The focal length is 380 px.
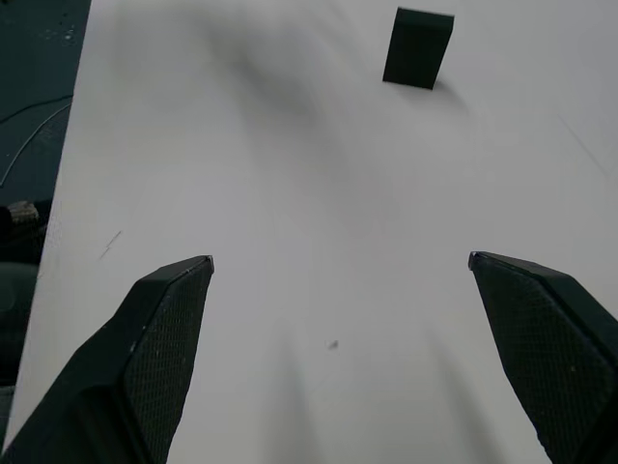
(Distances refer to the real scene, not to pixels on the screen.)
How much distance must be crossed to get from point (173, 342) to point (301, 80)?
28.5 centimetres

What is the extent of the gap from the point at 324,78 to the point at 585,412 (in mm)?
303

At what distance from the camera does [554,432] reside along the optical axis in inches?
2.75

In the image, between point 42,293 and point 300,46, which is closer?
point 42,293

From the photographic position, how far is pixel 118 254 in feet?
0.748

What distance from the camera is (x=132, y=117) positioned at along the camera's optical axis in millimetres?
290

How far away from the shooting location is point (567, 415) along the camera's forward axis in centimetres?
6.7

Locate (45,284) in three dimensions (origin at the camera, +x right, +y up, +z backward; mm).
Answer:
(-149, -31, -218)

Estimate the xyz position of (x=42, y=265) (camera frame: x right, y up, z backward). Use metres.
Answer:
(-0.156, -0.020, -0.225)

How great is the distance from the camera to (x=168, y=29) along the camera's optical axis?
0.348m

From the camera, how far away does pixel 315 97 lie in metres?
0.306

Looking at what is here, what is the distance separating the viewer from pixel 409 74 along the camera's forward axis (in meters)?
0.309

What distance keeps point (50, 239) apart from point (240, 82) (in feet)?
0.601

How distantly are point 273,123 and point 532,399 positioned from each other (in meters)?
0.253

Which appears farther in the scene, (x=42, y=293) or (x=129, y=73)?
(x=129, y=73)

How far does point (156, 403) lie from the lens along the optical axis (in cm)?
6.7

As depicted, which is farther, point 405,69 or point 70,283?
point 405,69

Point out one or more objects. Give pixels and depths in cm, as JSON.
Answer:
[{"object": "box", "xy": [416, 47], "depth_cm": 29.0}]
